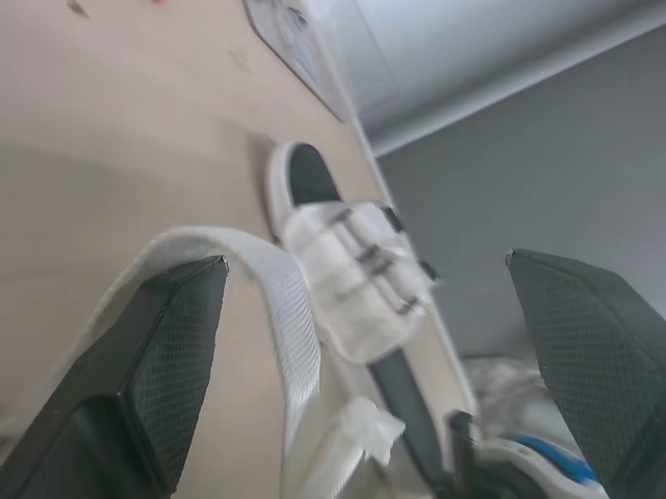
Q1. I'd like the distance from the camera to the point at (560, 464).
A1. 8.3 in.

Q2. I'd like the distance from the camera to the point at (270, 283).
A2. 3.5 in.

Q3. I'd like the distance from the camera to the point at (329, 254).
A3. 9.6 in.

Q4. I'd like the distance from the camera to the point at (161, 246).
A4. 3.3 in.

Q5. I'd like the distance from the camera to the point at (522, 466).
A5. 8.1 in.

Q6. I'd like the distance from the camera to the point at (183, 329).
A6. 2.9 in.

